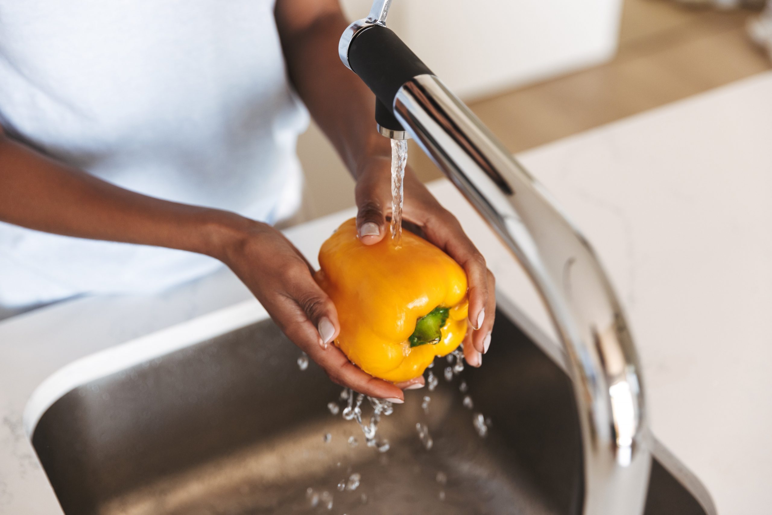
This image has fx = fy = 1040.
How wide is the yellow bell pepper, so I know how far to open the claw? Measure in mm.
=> About 88 mm across.
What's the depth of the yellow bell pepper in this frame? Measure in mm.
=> 640 mm from the camera.
